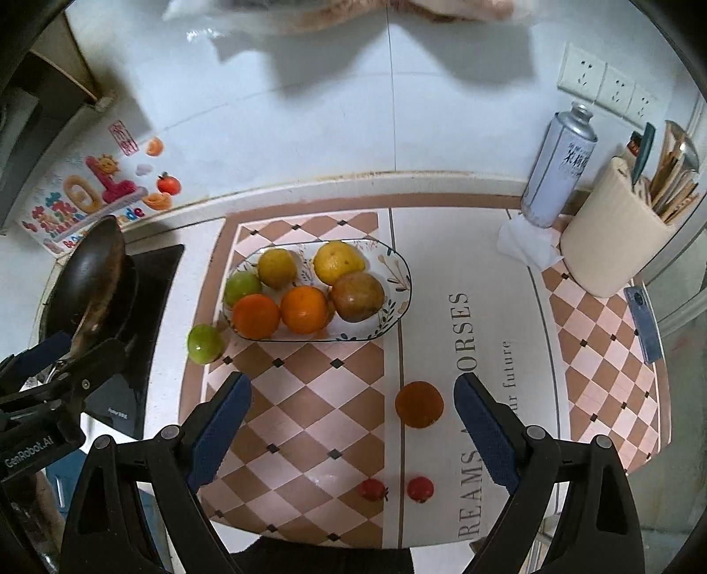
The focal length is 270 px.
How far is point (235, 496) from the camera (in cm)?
28.3
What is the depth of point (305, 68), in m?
0.268
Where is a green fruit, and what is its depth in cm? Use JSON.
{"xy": [204, 343], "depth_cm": 34.8}
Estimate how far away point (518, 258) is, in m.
0.390
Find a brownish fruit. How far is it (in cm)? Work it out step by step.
Position in the image: (357, 293)
Edges: (335, 307), (380, 284)
Size in the image = √((380 − 335)² + (307 − 284)²) = 51 px
Physical size ≈ 6.3 cm
Distance from the camera = focal length × physical size ÷ size in the image = 270 × 6.3 ÷ 51 = 33.4 cm
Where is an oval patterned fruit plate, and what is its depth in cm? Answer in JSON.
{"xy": [386, 264], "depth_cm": 39.7}
